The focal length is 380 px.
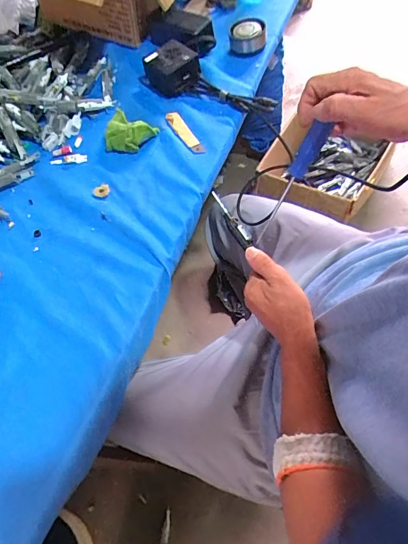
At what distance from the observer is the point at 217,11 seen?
75.4 cm

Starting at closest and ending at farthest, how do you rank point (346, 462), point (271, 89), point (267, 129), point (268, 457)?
1. point (346, 462)
2. point (268, 457)
3. point (271, 89)
4. point (267, 129)

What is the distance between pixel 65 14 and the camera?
27.19 inches

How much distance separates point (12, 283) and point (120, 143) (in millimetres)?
274

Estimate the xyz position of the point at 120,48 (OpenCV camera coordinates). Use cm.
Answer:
(-16.4, -43.7, 75.0)

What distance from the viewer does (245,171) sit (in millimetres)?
1373

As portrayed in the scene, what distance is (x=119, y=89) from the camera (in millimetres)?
694

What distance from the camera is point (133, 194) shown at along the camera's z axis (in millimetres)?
589

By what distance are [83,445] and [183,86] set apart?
22.97 inches

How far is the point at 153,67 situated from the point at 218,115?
150mm

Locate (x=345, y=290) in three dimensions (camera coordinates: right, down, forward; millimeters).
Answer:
(165, 22, 447)

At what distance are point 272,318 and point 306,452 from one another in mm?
156

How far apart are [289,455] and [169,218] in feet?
1.141

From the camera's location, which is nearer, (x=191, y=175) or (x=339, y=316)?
(x=339, y=316)

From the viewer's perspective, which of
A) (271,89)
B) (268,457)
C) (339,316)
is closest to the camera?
(339,316)

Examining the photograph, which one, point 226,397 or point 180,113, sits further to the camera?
point 180,113

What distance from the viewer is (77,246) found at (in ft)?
1.830

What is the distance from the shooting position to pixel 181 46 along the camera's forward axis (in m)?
0.670

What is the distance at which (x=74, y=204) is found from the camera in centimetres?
59.4

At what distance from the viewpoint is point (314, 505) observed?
319 millimetres

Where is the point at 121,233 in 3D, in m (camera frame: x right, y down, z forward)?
(-0.119, -0.055, 0.551)

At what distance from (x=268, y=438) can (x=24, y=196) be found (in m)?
0.510

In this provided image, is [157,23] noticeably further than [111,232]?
Yes
